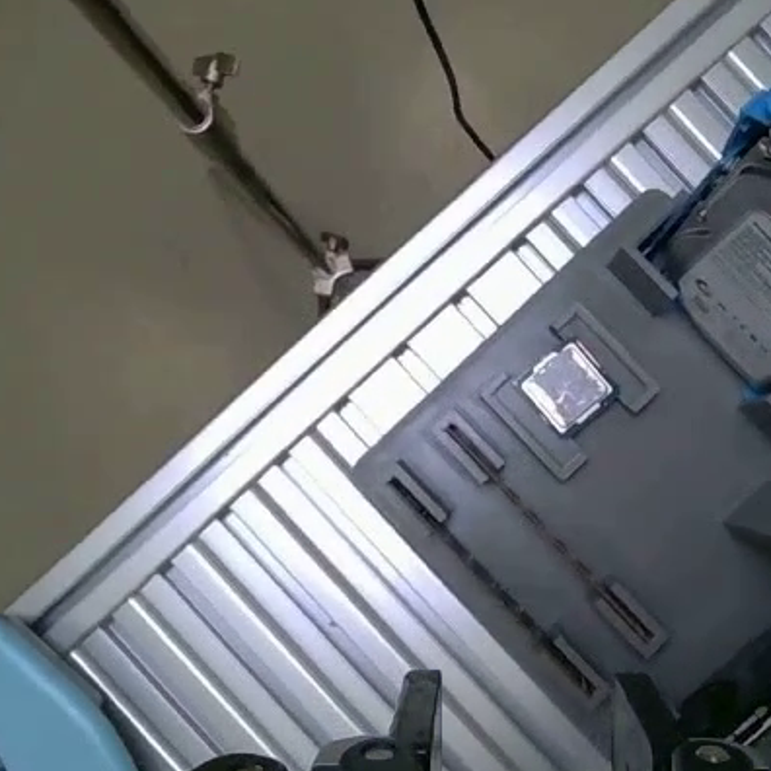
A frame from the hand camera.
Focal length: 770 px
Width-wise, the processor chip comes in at 3 cm.
